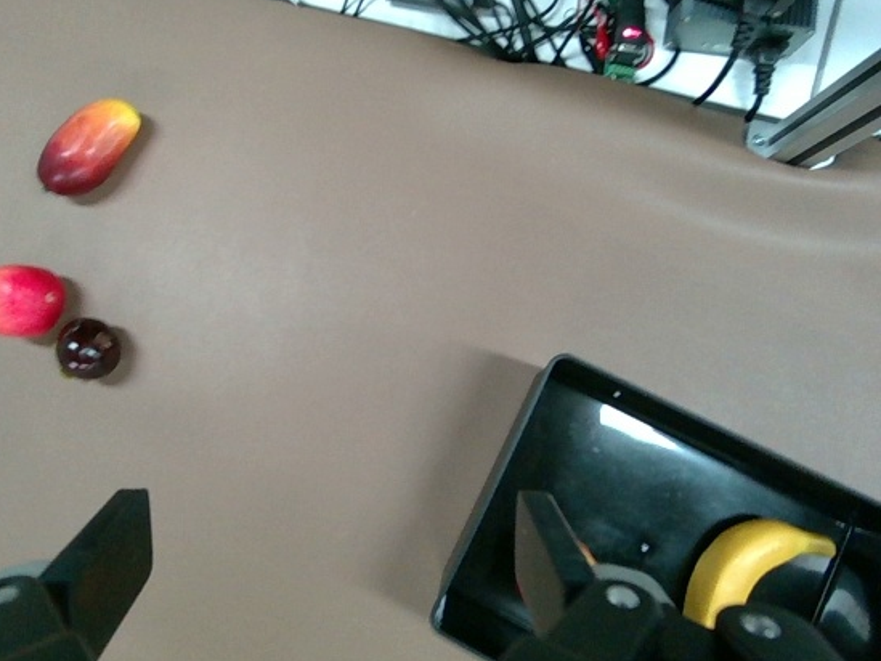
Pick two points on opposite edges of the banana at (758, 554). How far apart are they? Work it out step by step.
Actual span ≈ 11.4 cm
Edges: (686, 598), (802, 529)
Apparent span = √((802 − 686)² + (598 − 529)²) = 135 px
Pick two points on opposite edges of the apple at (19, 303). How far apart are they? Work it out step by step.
Actual span ≈ 6.8 cm
Edges: (19, 265), (19, 336)
Apparent span = 336 − 265 = 71 px
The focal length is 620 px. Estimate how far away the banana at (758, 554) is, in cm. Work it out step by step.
Distance from the camera = focal length × actual span / apparent span = 620 × 11.4 / 135 = 52.4 cm
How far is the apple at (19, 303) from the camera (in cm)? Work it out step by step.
Distance from the camera = focal length × actual span / apparent span = 620 × 6.8 / 71 = 59.4 cm
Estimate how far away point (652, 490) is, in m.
0.565
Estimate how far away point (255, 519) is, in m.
0.599
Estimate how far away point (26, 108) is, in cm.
68.9
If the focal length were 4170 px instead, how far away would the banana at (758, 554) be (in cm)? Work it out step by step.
Distance from the camera = focal length × actual span / apparent span = 4170 × 11.4 / 135 = 352.1 cm
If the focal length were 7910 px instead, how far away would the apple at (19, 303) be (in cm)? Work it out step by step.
Distance from the camera = focal length × actual span / apparent span = 7910 × 6.8 / 71 = 757.6 cm
